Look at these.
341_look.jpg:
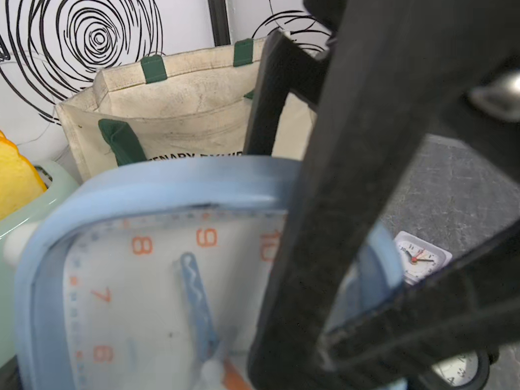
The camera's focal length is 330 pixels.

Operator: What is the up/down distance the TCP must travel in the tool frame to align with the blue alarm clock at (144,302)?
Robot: Up: 0.024 m
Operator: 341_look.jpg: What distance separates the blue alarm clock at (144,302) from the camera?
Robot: 0.081 m
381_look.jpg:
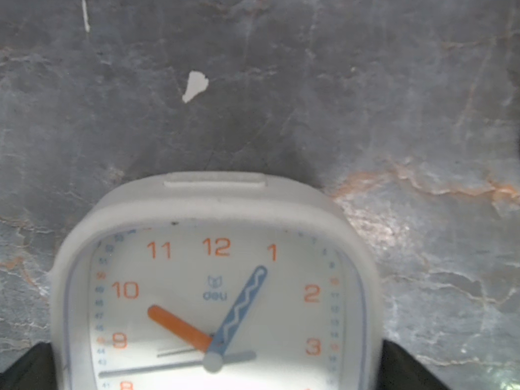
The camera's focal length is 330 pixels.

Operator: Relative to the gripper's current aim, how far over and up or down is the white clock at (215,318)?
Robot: Left: 0.000 m, then up: 0.011 m
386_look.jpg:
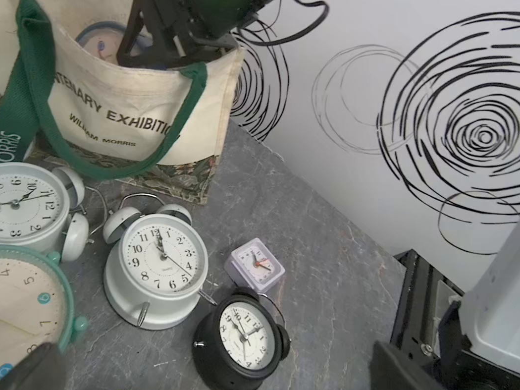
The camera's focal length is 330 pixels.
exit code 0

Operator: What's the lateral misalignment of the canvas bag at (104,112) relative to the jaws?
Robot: Left: 0.123 m
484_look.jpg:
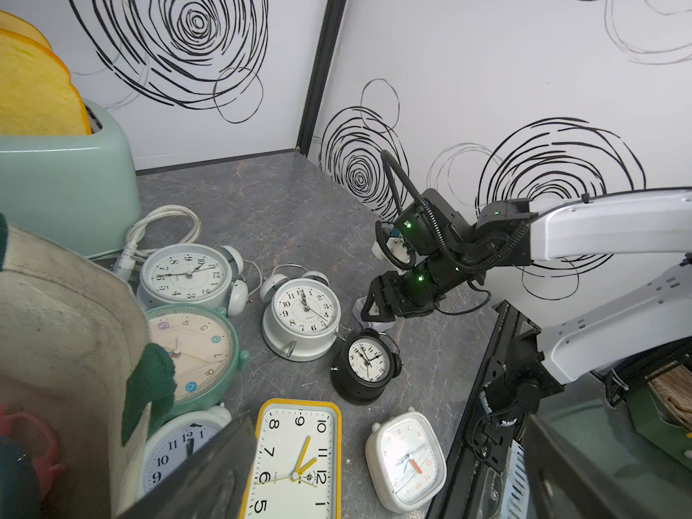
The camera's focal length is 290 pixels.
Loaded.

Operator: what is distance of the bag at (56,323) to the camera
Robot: 0.219 m
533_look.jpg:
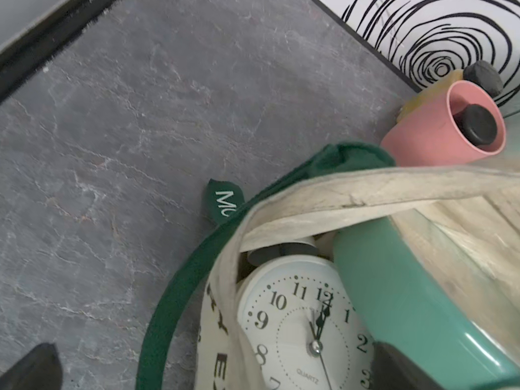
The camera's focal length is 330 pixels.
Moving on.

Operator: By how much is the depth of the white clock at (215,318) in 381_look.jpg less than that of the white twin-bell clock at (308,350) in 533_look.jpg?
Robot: 0.097 m
